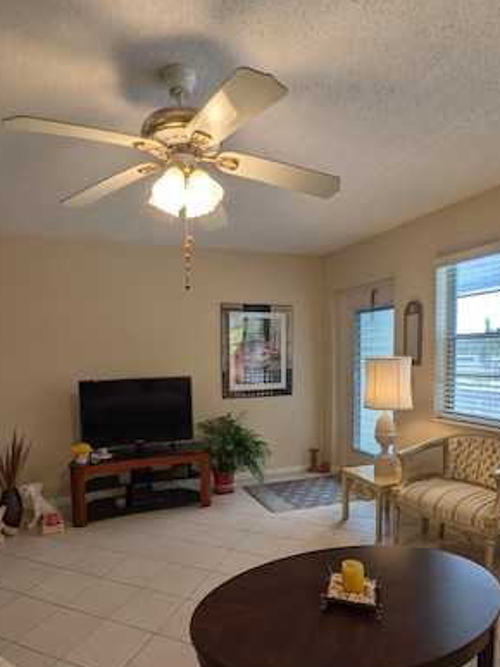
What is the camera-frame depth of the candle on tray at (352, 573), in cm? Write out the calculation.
Opposite edges: (352, 559), (352, 593)
Real size parallel to the image plane ≈ 12.1 cm
Size in the image = 593 − 559 = 34 px
Focal length ≈ 440 px
Distance from the camera = focal length × real size / size in the image = 440 × 12.1 / 34 = 156.6 cm
